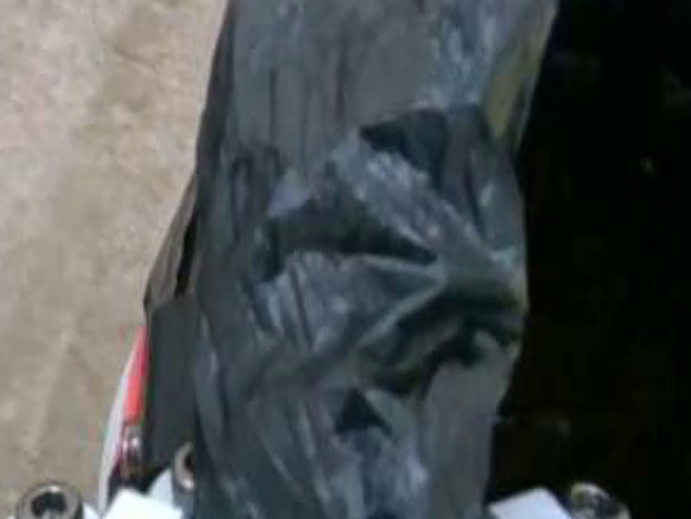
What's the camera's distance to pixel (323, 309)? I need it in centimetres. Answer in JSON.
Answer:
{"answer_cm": 8}
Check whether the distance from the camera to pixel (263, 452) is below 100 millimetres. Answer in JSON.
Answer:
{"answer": true}
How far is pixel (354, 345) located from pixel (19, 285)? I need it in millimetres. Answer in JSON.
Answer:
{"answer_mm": 499}
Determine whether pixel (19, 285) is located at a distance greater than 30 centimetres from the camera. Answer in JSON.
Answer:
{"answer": true}
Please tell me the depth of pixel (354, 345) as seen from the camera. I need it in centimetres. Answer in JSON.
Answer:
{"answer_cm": 7}
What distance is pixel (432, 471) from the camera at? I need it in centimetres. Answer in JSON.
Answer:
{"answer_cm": 7}
